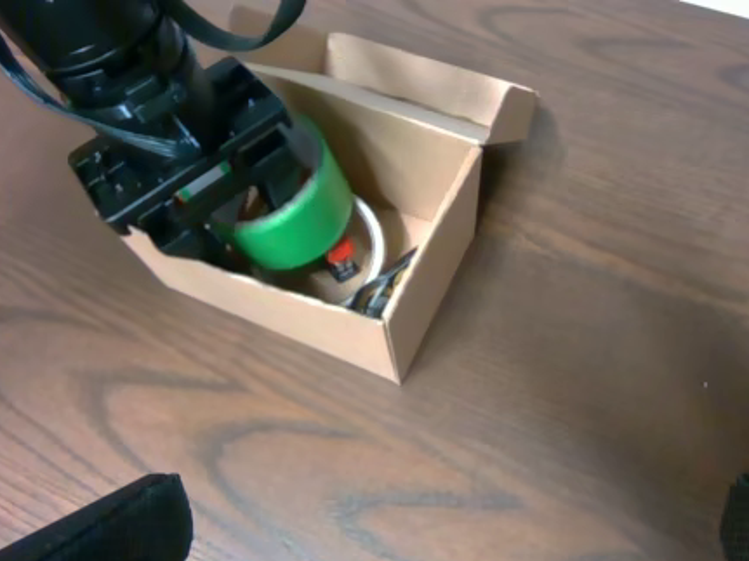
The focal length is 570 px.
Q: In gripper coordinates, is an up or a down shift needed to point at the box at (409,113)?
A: up
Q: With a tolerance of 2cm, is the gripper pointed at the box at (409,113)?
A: no
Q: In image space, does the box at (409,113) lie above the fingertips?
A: yes
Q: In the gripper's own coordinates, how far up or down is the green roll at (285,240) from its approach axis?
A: down 2.7cm
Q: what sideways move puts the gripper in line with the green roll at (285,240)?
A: left 9.7cm
